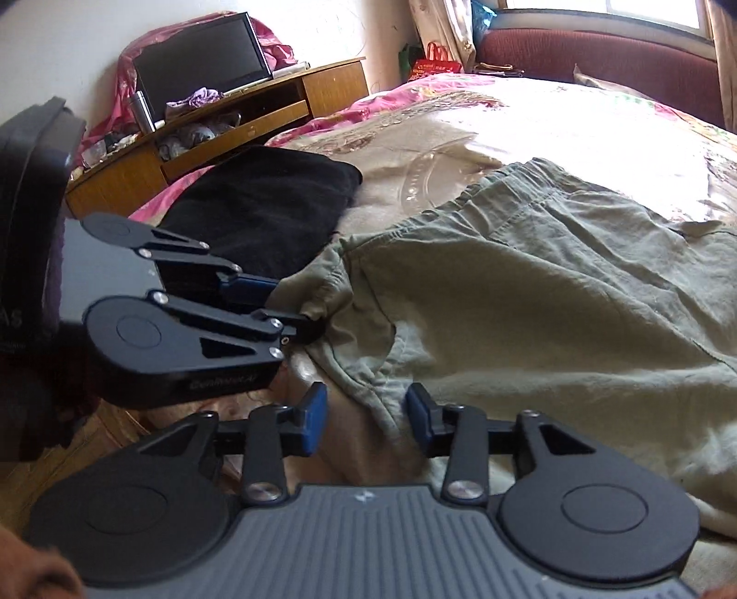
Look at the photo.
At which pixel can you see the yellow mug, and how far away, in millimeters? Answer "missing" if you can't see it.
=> missing
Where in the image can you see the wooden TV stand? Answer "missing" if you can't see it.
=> x=220, y=124
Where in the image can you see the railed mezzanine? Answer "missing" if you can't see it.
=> missing
